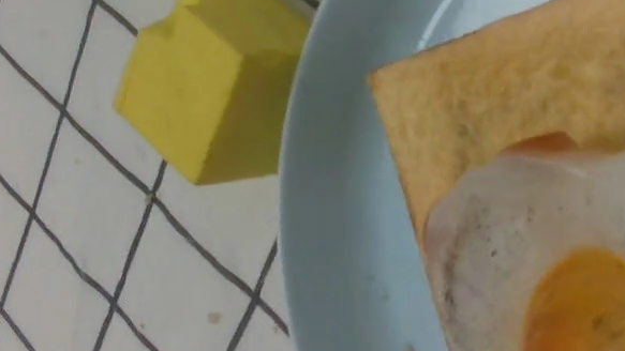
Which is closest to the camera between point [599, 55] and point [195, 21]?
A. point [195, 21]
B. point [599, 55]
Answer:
B
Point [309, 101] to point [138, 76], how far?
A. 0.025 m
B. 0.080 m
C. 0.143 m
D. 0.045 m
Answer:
D
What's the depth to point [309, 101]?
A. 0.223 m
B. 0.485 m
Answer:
A
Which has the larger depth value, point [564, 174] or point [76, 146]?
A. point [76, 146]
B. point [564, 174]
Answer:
A
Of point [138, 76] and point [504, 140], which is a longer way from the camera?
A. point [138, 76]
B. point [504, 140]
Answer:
A
